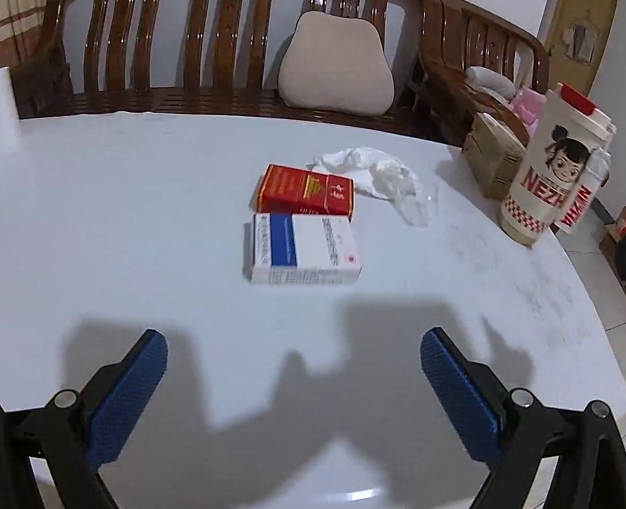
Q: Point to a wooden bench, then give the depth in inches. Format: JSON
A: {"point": [218, 36], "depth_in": 38.0}
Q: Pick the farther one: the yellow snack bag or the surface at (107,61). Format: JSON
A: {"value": null}
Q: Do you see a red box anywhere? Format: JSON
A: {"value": true}
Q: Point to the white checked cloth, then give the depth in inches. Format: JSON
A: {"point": null, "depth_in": null}
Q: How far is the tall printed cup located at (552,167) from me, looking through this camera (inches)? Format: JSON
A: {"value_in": 10.3}
